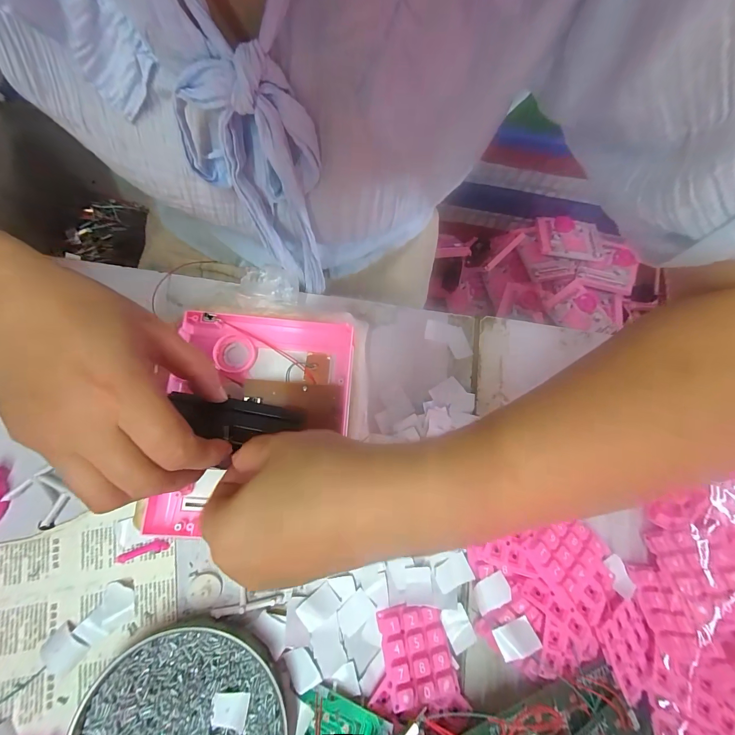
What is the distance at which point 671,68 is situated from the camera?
0.12 metres

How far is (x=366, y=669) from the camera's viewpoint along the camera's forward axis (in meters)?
0.25

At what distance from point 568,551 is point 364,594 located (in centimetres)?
16.0

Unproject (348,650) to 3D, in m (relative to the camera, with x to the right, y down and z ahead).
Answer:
(-0.015, 0.216, 0.255)

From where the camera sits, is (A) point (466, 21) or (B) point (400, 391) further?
(B) point (400, 391)

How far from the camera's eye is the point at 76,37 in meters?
0.16

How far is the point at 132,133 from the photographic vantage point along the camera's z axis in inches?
7.93

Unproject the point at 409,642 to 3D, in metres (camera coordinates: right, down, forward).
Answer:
(0.032, 0.207, 0.250)

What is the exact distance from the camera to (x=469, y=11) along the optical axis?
0.14 meters

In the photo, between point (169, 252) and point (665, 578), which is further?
point (169, 252)

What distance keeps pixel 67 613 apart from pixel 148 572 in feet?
0.19

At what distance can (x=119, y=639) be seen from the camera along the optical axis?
243mm

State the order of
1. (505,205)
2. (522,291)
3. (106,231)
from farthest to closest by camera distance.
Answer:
(505,205)
(522,291)
(106,231)

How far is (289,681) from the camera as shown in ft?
0.81

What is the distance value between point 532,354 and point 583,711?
26.6 cm

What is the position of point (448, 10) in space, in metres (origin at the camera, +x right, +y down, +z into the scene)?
(0.033, -0.147, 0.137)

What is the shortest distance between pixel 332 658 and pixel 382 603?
5.1 cm

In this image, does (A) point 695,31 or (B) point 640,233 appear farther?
(B) point 640,233

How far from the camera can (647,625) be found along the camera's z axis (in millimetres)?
253

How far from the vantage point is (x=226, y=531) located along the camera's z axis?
0.15 m

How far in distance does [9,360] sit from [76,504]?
17.4 centimetres

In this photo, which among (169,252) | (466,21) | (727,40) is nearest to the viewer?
(727,40)

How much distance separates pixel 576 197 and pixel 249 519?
1.00 meters
